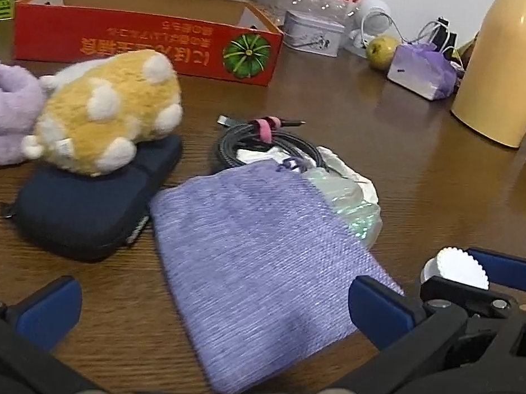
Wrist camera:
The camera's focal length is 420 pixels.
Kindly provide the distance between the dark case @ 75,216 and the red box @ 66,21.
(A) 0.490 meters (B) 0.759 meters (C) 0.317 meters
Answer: (C) 0.317 meters
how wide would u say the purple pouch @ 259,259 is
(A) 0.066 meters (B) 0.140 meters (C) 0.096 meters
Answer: (C) 0.096 meters
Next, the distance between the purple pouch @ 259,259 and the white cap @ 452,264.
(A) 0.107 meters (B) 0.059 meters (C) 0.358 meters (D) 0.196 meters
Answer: (A) 0.107 meters
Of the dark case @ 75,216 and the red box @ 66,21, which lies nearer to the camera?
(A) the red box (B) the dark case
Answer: (B) the dark case
